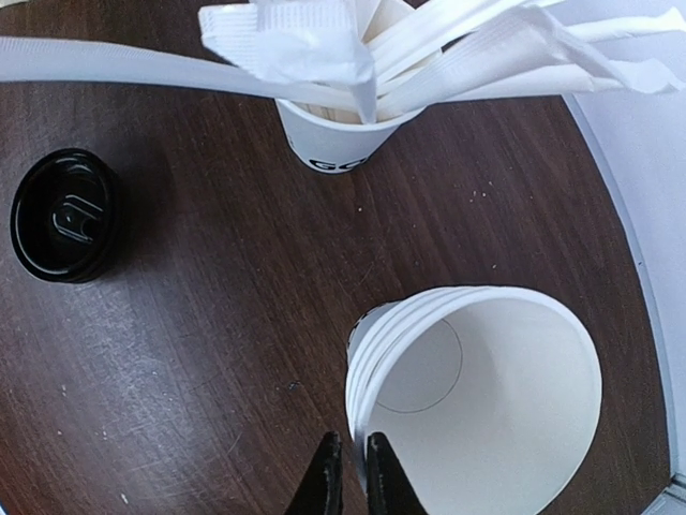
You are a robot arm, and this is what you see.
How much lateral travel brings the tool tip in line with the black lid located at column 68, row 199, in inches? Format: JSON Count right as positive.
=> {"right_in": -7.8}
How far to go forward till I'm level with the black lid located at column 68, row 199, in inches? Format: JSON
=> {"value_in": 5.3}
